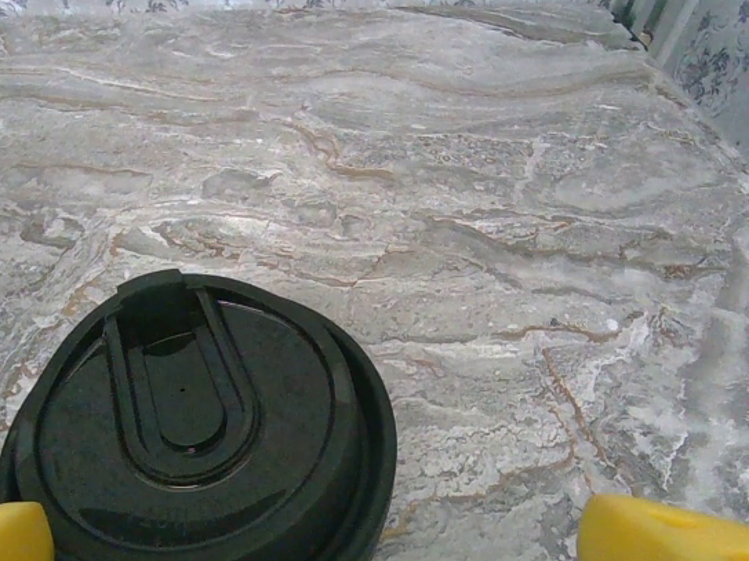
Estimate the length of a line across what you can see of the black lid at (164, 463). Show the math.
Physical size ≈ 8.0 cm
Edges: (18, 412), (377, 538)
Size in the image = √((377 − 18)² + (538 − 412)²) = 380 px
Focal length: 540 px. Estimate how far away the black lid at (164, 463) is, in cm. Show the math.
Depth = focal length × physical size / size in the image = 540 × 8.0 / 380 = 11.4 cm
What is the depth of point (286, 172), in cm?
25.1
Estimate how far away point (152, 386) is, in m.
0.116
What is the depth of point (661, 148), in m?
0.267
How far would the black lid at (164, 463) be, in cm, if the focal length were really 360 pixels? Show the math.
Depth = focal length × physical size / size in the image = 360 × 8.0 / 380 = 7.6 cm
